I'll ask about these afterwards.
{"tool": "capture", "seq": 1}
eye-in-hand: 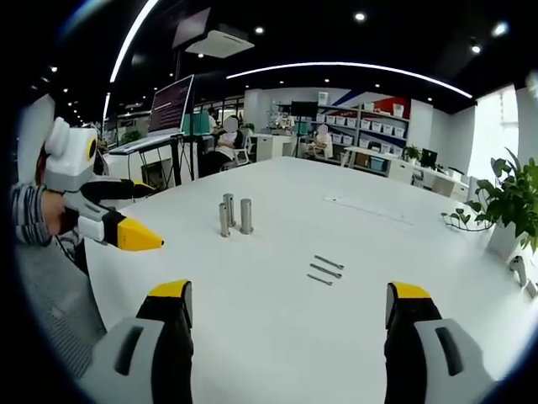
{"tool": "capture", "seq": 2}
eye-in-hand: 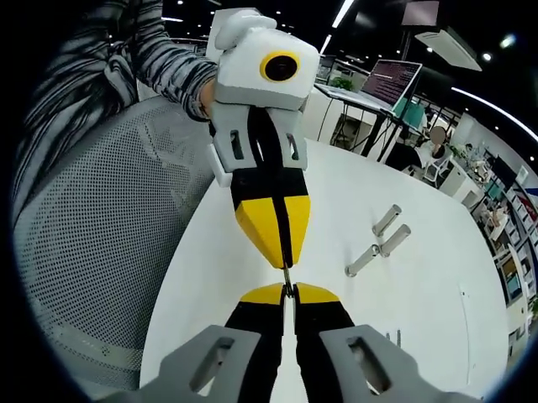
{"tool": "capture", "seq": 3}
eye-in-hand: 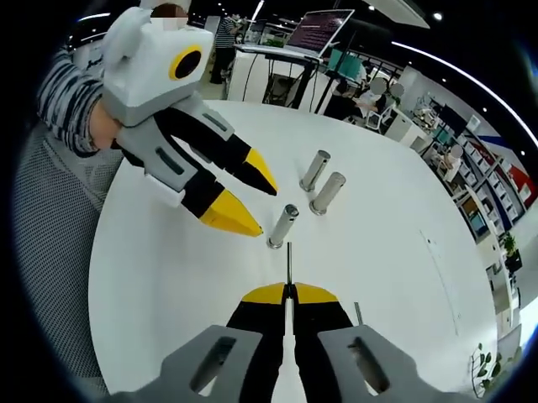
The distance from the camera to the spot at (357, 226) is 25.6 cm.
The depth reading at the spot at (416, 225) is 31.5 cm.
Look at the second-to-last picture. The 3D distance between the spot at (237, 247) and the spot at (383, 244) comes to 23.2 cm.
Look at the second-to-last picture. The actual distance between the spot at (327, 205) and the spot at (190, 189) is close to 24.5 cm.
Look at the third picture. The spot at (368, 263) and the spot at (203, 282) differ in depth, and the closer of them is the spot at (203, 282).
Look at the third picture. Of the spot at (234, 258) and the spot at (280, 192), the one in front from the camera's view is the spot at (234, 258).
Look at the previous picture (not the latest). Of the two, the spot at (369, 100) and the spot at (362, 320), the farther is the spot at (369, 100).
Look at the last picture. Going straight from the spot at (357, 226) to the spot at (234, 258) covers 18.6 cm.
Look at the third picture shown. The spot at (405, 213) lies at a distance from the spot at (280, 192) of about 28.5 cm.
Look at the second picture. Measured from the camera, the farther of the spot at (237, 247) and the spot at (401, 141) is the spot at (401, 141).
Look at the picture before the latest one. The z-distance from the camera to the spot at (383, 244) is 25.9 cm.
